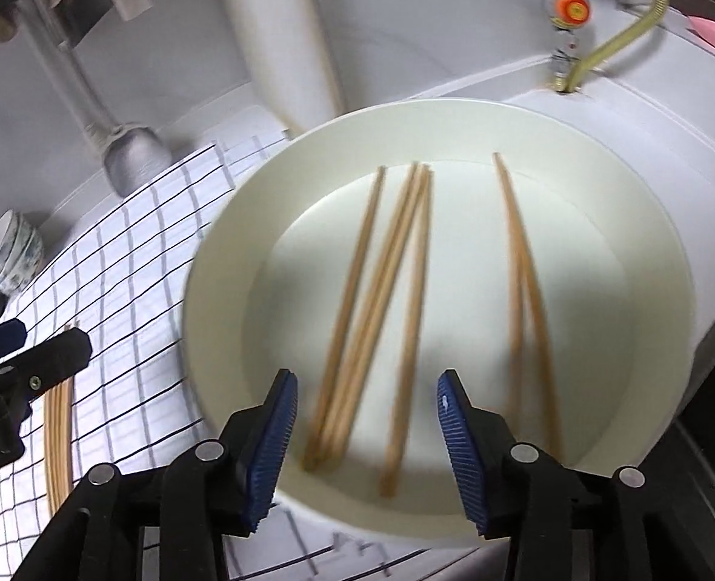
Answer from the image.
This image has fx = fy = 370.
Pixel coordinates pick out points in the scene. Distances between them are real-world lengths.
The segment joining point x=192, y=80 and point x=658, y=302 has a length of 591 mm.
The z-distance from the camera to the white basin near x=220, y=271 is 235 mm.
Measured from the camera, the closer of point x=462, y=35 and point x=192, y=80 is point x=462, y=35.
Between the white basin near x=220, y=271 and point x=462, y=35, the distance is 329 mm.
